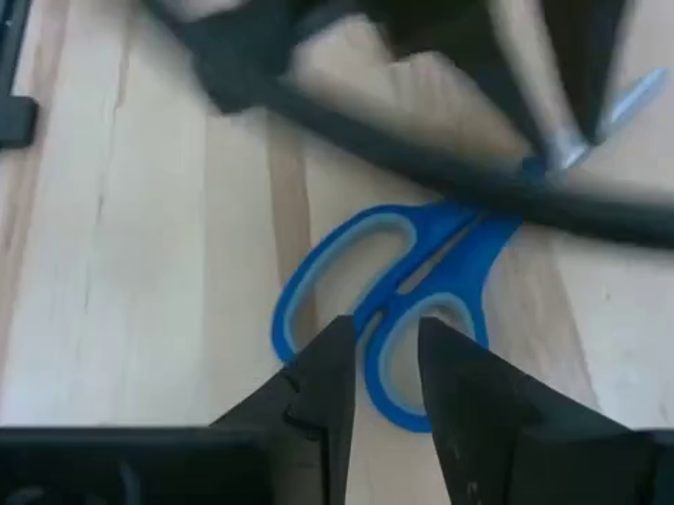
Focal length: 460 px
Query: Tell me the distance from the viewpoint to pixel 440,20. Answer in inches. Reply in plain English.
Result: Looking through the camera, pixel 440,20 is about 4.6 inches away.
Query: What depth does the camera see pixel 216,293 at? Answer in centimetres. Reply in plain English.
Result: The camera is separated from pixel 216,293 by 17.6 centimetres.
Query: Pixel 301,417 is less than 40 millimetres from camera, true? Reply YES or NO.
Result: NO.
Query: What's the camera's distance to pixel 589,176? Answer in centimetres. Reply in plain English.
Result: From the lens, pixel 589,176 is about 17.9 centimetres away.
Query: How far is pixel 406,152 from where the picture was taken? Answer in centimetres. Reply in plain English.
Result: Pixel 406,152 has a depth from the camera of 19.1 centimetres.
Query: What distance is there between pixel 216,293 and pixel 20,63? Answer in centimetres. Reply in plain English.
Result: As the crow flies, pixel 216,293 to pixel 20,63 is 17.4 centimetres.
